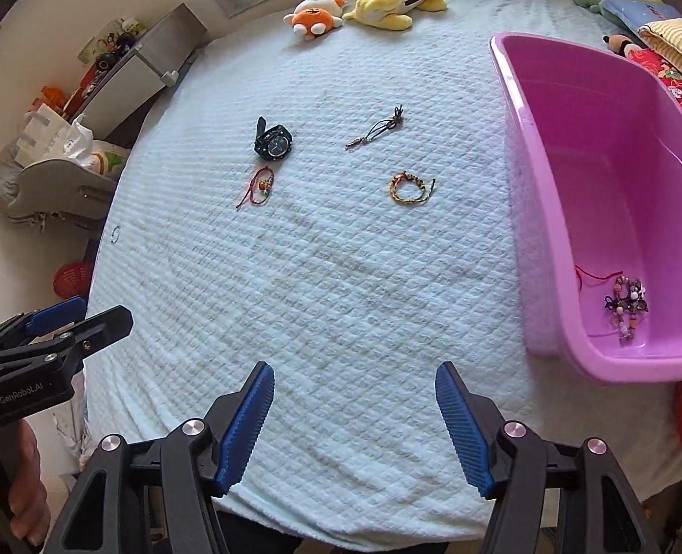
So how far away from us is the point at (328, 69) in this picture? (Unit: mm) Just the number.
549
Estimate how far the point at (429, 82) lies from the point at (537, 277) in the physical scene. (Unit: mm) Just the number.
433
Which is closer: the point at (266, 307), the point at (543, 166)?
point at (543, 166)
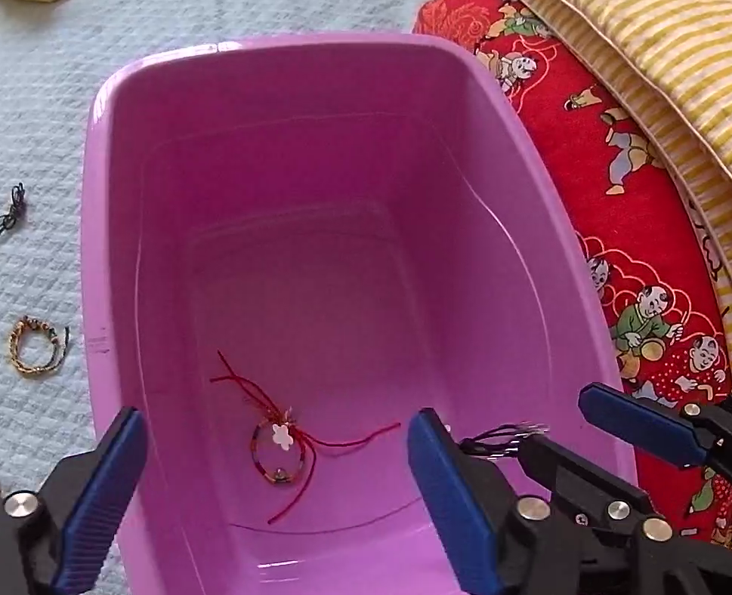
So how far away from us is the point at (635, 171) in this picture? (Unit: mm) Just the number.
265
Estimate how far the point at (635, 171) lies from the point at (445, 2) in the physical scene. (Unit: mm) Just the number.
247
Which is closer: the point at (445, 2), the point at (268, 81)?
point at (268, 81)
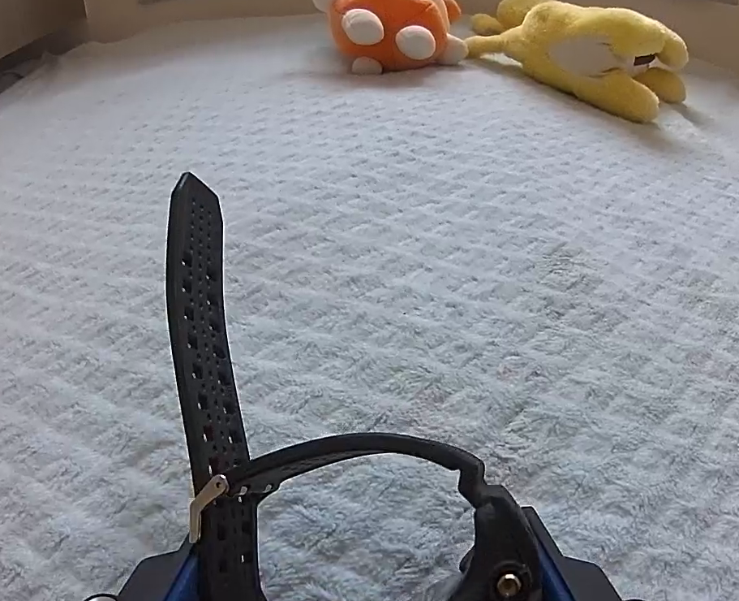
So how far away from us is the point at (233, 581) in this picture? (Unit: mm) Just the number.
85
Estimate how far the point at (502, 540) lies from the point at (186, 62) in the physical scene. (Unit: mm) Just the number.
591
Which is closer: the point at (512, 449), the point at (336, 14)?
point at (512, 449)
